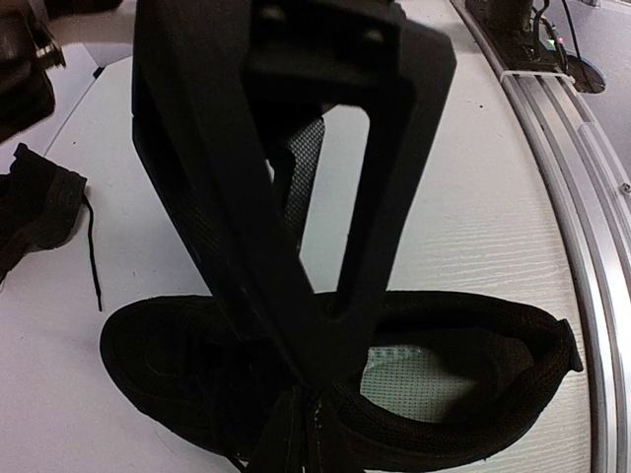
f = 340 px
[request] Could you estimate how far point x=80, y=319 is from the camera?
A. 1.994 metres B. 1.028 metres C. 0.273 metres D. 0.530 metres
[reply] C
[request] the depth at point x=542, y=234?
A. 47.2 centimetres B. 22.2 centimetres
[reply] B
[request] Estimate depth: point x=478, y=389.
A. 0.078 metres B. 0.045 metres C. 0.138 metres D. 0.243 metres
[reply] C
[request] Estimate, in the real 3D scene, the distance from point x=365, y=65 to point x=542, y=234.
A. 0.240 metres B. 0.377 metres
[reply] A
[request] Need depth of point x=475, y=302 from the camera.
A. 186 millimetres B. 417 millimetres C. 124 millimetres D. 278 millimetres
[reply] C
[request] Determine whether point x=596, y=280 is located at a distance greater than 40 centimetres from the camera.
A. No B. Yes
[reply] A
